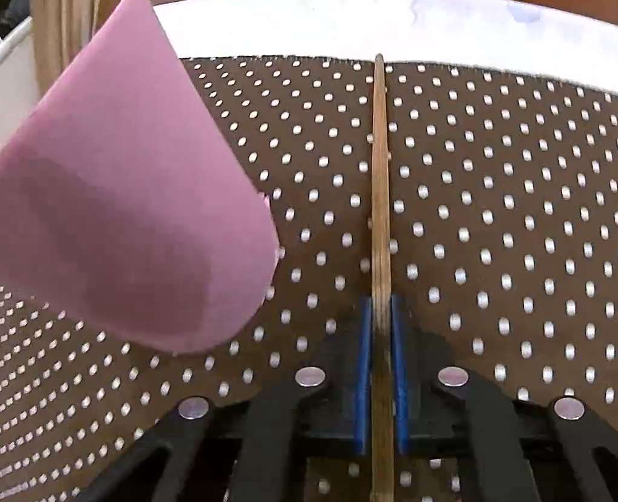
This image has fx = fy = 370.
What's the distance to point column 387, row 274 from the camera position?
124 millimetres
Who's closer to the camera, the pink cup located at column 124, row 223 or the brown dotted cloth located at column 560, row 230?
the pink cup
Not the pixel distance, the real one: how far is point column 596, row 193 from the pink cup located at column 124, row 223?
161 millimetres
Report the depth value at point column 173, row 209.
83 millimetres
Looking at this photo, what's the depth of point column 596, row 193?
117 millimetres
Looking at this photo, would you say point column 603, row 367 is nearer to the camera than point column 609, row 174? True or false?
true
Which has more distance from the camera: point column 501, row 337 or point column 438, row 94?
point column 438, row 94
